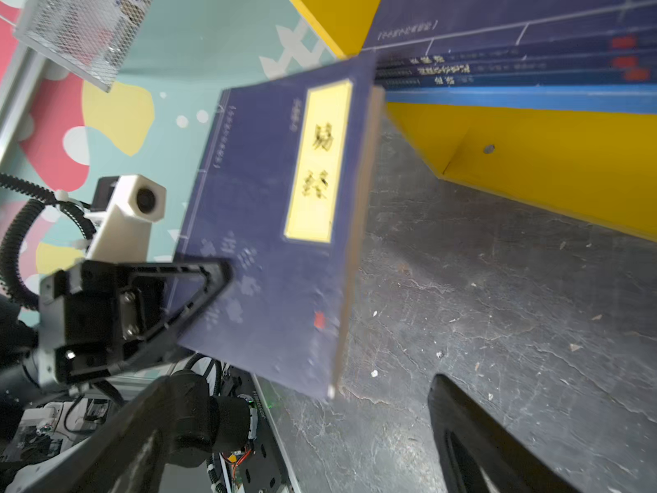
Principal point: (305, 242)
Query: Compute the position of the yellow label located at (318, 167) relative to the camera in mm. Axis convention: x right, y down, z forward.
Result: (10, -40, 170)
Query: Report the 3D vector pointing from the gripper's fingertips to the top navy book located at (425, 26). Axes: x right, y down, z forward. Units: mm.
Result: (76, -169, 72)
